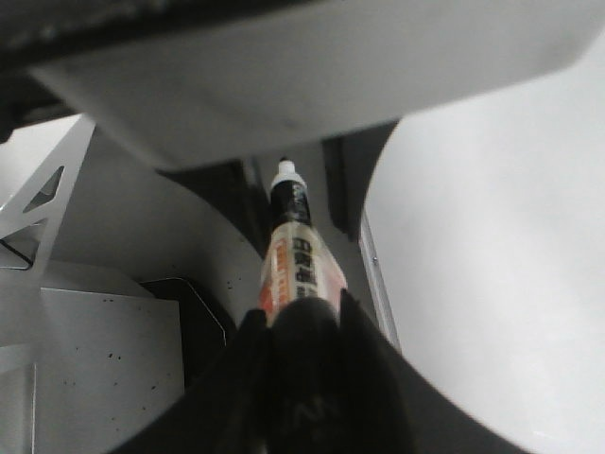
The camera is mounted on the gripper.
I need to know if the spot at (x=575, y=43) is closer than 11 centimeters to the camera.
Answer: yep
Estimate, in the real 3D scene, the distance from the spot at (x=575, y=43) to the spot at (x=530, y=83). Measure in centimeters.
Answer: roughly 27 centimeters
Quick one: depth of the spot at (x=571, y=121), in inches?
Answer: roughly 12 inches
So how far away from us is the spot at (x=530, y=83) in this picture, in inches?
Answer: roughly 13 inches
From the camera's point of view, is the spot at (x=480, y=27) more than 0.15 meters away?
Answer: nope
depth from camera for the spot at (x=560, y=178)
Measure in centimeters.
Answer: roughly 30 centimeters
